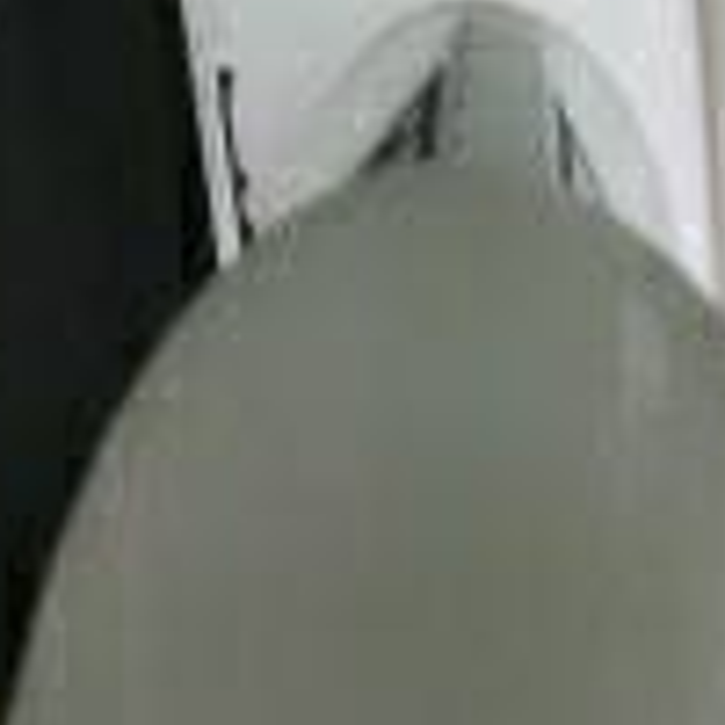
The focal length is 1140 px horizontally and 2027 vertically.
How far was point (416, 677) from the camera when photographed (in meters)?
0.068

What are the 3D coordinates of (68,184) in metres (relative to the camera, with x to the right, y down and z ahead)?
(-0.053, -0.018, 0.205)

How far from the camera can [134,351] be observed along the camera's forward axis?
8.28 inches

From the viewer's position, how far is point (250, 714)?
0.069 meters

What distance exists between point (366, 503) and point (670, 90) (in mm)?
79

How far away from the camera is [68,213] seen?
0.675 ft

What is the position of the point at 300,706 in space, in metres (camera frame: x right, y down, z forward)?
(-0.004, 0.011, 0.068)

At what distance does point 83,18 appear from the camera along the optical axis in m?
0.200

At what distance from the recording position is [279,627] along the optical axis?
0.070 meters

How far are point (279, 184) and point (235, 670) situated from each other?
0.241ft

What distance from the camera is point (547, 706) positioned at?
67 millimetres

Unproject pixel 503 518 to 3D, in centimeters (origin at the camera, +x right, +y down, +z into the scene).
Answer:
(0.9, 0.5, 7.0)

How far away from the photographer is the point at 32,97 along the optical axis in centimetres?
20.2

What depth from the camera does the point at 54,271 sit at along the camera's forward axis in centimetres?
20.8
